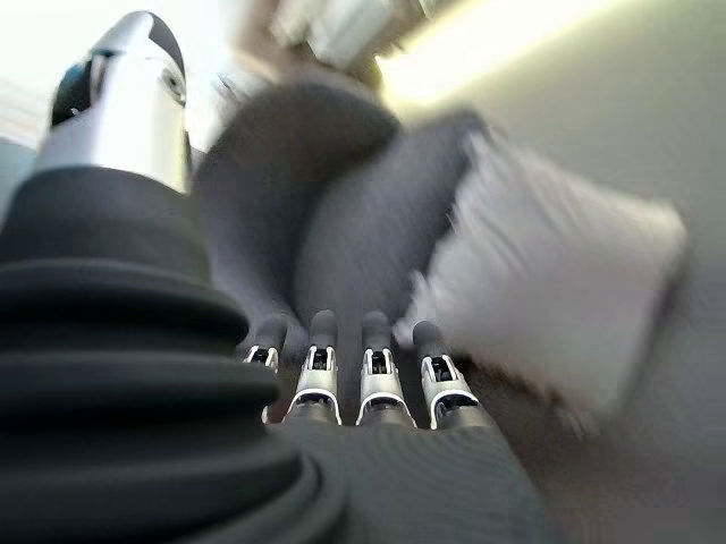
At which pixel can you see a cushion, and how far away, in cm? (x=557, y=283), 51.3 cm
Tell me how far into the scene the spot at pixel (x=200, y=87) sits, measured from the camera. I'd estimate 223.7 cm.
